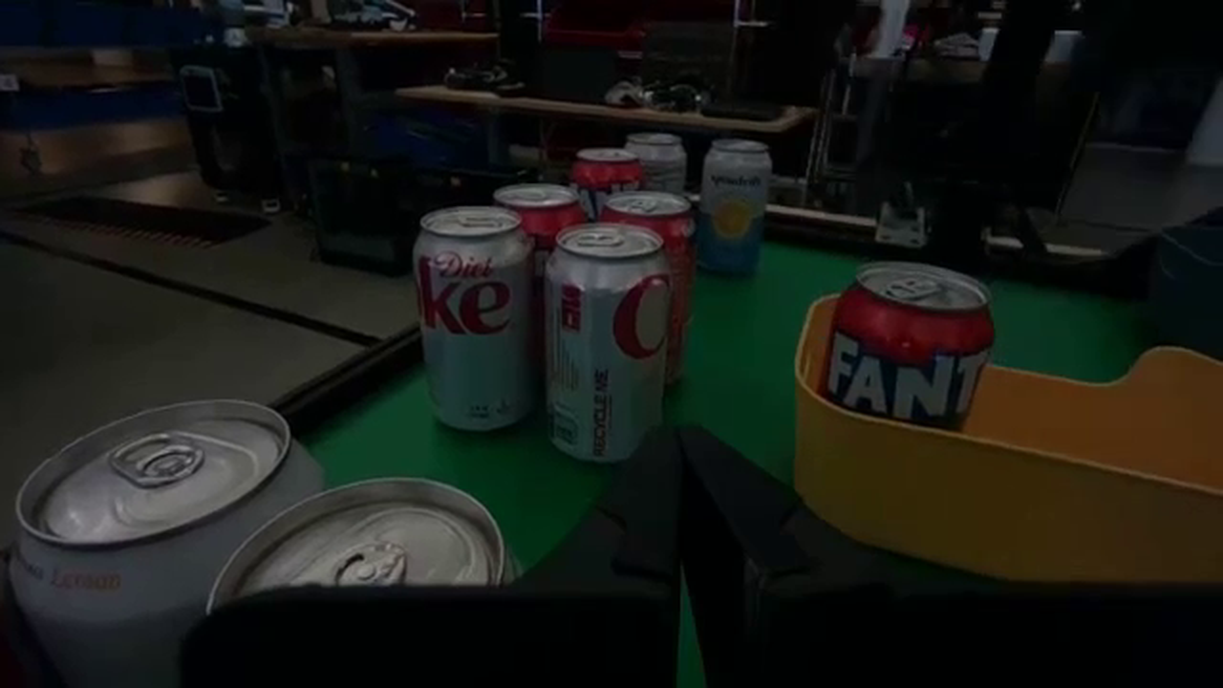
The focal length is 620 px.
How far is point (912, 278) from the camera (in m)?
0.276
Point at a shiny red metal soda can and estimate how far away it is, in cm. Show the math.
Location: (910, 344)
Opposite edges: (831, 325), (987, 359)
Span in the image = √((987 - 831)² + (359 - 325)²) = 160 px
True span ≈ 6.5 cm
Depth = focal length · true span / span in the image = 620 · 6.5 / 160 = 25.2 cm
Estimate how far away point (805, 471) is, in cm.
28.4
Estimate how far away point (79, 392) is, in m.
2.026
